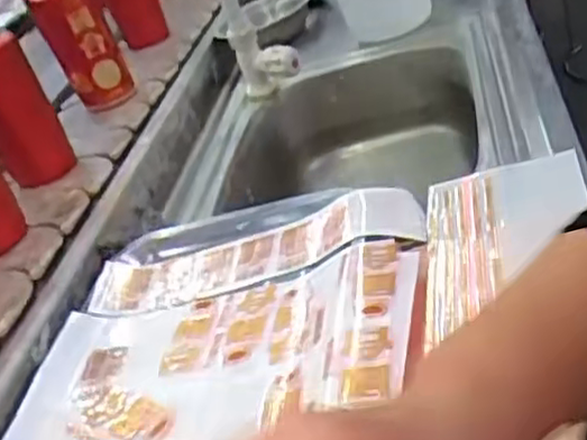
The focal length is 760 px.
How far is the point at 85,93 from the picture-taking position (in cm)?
108.7

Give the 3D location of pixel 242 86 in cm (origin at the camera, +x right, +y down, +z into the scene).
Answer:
(-6.5, -17.7, 103.6)

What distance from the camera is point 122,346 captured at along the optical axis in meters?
0.643

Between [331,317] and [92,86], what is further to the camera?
[92,86]

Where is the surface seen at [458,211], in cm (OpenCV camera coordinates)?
(13.9, -0.7, 62.9)

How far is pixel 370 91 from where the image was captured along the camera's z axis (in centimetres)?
109.1

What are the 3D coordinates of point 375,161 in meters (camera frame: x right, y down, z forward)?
(0.112, -0.080, 1.032)

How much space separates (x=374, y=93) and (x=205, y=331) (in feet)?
1.912

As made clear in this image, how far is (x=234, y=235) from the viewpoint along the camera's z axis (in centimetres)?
71.6

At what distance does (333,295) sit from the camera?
568 millimetres

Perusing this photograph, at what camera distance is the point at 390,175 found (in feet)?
3.466

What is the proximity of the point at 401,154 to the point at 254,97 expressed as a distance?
0.691 ft

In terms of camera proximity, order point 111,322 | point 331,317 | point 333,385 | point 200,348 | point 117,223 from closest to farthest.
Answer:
point 333,385 < point 331,317 < point 200,348 < point 111,322 < point 117,223

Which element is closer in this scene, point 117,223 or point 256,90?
point 117,223

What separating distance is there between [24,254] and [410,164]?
49.7cm

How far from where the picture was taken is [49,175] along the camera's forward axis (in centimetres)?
95.0

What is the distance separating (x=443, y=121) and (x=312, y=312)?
0.471 metres

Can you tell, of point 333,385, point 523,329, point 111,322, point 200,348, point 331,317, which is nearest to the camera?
point 523,329

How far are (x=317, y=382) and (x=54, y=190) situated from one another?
500mm

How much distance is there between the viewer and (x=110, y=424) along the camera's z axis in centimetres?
56.9

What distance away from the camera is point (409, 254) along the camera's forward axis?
58.3 centimetres

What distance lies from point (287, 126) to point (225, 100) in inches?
3.75

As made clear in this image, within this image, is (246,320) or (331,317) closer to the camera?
(331,317)
